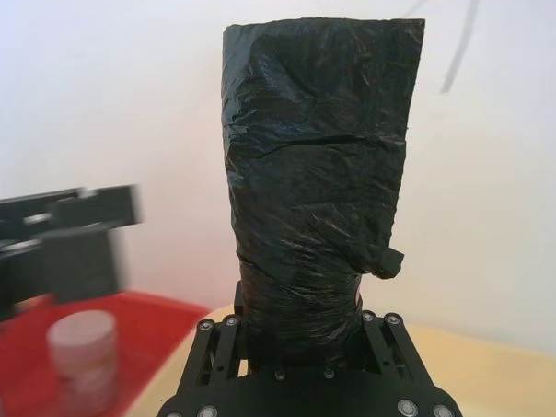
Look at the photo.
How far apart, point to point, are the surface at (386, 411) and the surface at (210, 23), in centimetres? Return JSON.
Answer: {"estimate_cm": 38.7}
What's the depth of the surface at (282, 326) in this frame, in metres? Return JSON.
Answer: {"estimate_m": 0.120}
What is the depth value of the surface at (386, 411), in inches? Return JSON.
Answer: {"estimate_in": 3.8}
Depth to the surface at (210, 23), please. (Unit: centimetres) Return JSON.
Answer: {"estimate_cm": 37.7}
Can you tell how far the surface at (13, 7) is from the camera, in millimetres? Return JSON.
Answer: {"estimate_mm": 426}
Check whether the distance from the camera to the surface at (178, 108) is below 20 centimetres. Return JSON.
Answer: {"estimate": false}
